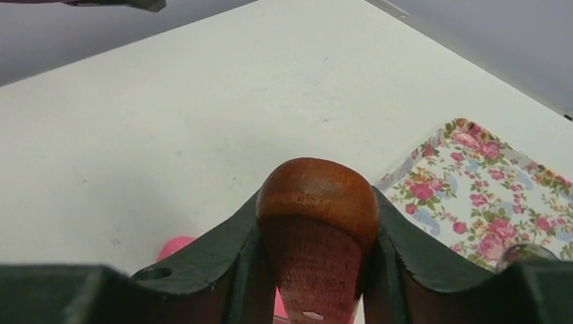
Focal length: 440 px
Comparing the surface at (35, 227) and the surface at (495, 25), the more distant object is the surface at (495, 25).
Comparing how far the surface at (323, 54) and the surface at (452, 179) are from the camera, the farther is the surface at (323, 54).
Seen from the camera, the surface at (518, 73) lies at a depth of 649 mm.
